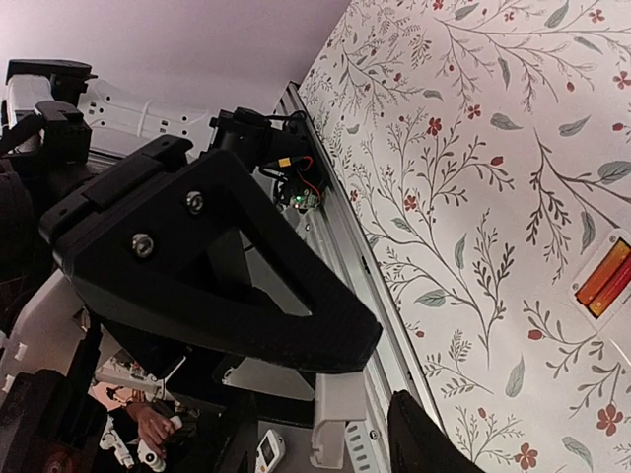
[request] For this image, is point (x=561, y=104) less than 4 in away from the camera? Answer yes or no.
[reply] No.
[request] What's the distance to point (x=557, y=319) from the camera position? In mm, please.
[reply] About 173 mm.
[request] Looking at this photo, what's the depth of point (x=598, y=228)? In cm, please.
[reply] About 15.8 cm.
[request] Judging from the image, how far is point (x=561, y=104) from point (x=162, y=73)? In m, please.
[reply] About 0.624 m.
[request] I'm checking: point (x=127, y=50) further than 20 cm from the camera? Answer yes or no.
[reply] Yes.
